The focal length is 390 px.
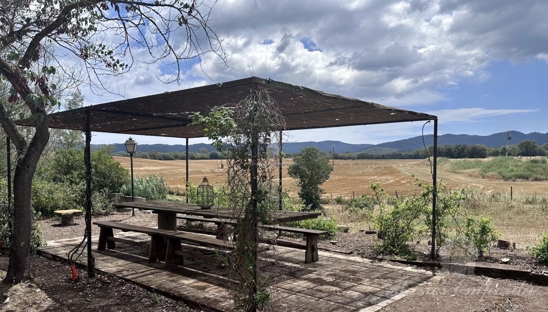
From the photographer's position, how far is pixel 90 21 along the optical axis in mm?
5324

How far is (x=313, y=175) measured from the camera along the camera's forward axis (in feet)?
59.0

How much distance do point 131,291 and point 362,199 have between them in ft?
15.7

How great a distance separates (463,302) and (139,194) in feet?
39.5

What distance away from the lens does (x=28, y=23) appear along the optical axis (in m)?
4.79

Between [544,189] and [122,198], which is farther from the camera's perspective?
[544,189]

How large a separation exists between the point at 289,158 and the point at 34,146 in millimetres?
3262

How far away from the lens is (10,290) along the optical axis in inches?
174

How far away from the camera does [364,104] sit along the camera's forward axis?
4527 millimetres

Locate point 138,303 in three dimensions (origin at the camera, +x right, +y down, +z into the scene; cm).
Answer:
(-142, 155, 406)

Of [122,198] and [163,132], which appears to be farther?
[122,198]

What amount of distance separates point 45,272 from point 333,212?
10.7 m

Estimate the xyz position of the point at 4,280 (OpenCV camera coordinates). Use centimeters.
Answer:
(-326, 150, 468)

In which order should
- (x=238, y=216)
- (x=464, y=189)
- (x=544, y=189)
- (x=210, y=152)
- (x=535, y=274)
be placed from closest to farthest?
(x=238, y=216), (x=210, y=152), (x=535, y=274), (x=464, y=189), (x=544, y=189)

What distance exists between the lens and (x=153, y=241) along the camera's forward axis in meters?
5.72

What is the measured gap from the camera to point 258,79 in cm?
331

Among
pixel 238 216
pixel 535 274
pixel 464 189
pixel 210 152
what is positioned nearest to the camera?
pixel 238 216

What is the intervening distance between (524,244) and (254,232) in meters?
6.11

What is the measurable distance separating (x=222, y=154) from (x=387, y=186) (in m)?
31.6

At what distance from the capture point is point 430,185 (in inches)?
243

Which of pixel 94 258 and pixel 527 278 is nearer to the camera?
pixel 527 278

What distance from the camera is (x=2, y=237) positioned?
20.7 feet

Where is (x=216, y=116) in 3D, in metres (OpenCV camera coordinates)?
(-0.45, -0.30, 3.00)
